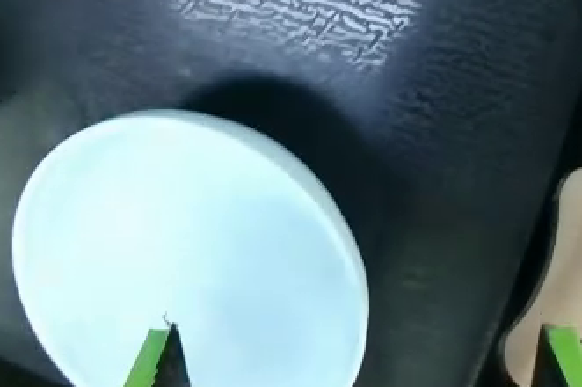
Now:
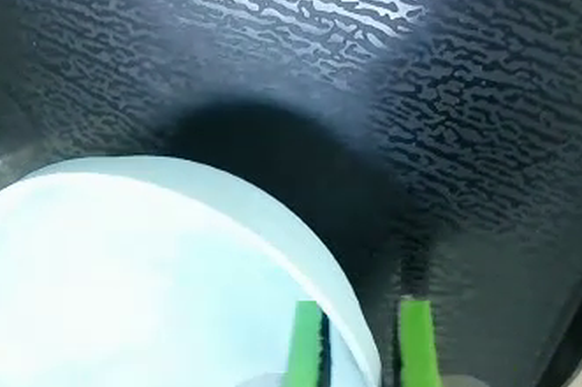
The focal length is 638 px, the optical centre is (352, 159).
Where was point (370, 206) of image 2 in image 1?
[354, 156]
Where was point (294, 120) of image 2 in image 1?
[290, 89]
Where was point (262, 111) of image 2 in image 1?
[266, 83]
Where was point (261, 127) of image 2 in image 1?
[265, 96]
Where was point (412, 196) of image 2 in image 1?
[386, 145]
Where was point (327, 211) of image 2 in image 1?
[320, 163]
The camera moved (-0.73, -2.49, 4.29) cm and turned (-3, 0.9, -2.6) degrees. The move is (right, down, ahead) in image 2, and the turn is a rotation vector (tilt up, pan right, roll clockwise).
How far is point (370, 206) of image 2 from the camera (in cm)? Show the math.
Same point in image 1: (354, 156)
Lens distortion: small
Corrected for the turn = (354, 156) rotated by (3, -0.9, 2.6) degrees = (345, 122)
Parallax in y = 122 - 206 = -84 px
Pixels from centre = 122 - 159 = -37 px
Depth = (focal length * move down - pixels from centre * move ahead) / parallax = (638 * (-2.49) - (-37) * 4.29) / (-84) = (-1588.62 - (-158.73)) / (-84) = -1429.89 / (-84) = 17.0 cm
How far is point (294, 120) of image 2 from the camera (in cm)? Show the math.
Same point in image 1: (290, 89)
Lens distortion: small
Corrected for the turn = (290, 89) rotated by (3, -0.9, 2.6) degrees = (283, 52)
Parallax in y = 52 - 120 = -68 px
Pixels from centre = 52 - 159 = -107 px
Depth = (focal length * move down - pixels from centre * move ahead) / parallax = (638 * (-2.49) - (-107) * 4.29) / (-68) = (-1588.62 - (-459.03)) / (-68) = -1129.59 / (-68) = 16.6 cm
